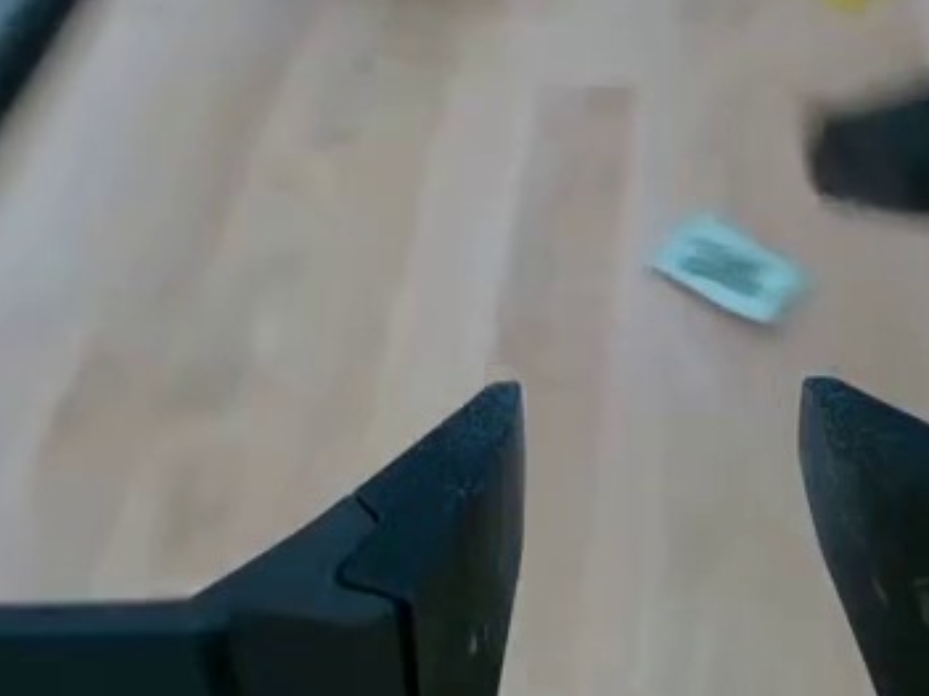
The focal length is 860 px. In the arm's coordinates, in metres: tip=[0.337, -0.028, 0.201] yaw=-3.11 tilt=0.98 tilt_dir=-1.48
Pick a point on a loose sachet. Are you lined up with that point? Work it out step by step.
Loose sachet: at (729, 268)
Where the gripper would land if lowered vertically: (668, 689)
Offset right in the image ~ 0.035 m
Offset up in the image ~ 0.159 m
Image right, in the arm's axes = (cos(yaw), sin(yaw)) = (cos(-3.11), sin(-3.11)) = (-1.000, -0.032)
Image up, in the arm's axes = (-sin(yaw), cos(yaw)) = (0.032, -1.000)
Move = offset right * image right + offset up * image up = 0.035 * (-1.000, -0.032) + 0.159 * (0.032, -1.000) = (-0.030, -0.160) m
New position = tip + move = (0.337, -0.028) + (-0.030, -0.160) = (0.307, -0.188) m
Distance to move = sqrt((-0.030)**2 + (-0.160)**2) = 0.163 m
Lined up (within 0.02 m)? 0.163 >= 0.02, so no
